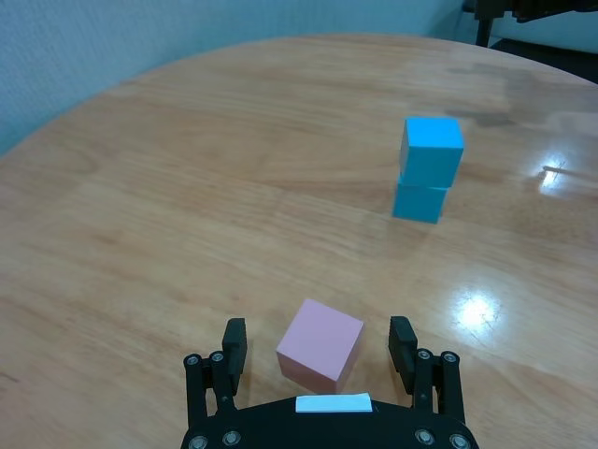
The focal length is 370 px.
i need the depth for point <485, 75>
Use inches.
Maybe 14.6 in.

Say the depth of point <94, 362>. Use inches.
Approximately 7.7 in.

Range to point <245, 435>, in inches?
Estimated at 3.8 in.

When you look at this picture and think about how far things are from the camera, which would you say is nearer, point <270, 264> or point <492, 346>?
Point <492, 346>, it seems.

distance from camera to point <389, 48>, in inches?
About 16.9 in from the camera.

Say how far point <485, 75> is from point <389, 48>. Use inches.
About 4.6 in apart.

Estimate the camera's range to point <587, 241>. Use inches.
8.8 in, roughly.

